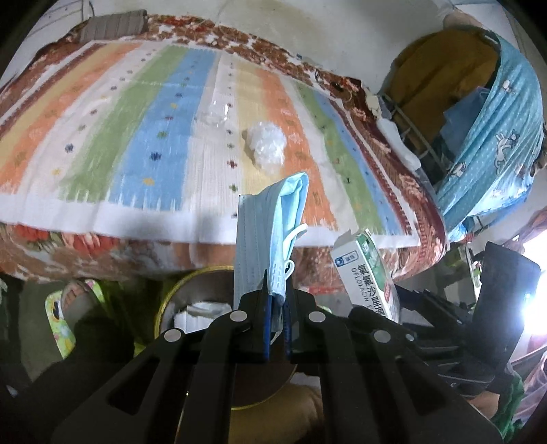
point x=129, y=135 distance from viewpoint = 12 inches
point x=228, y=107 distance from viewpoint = 19 inches
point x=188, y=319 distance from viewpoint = 16 inches
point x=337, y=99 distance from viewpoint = 39 inches
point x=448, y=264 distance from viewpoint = 86 inches
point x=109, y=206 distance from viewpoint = 9 inches
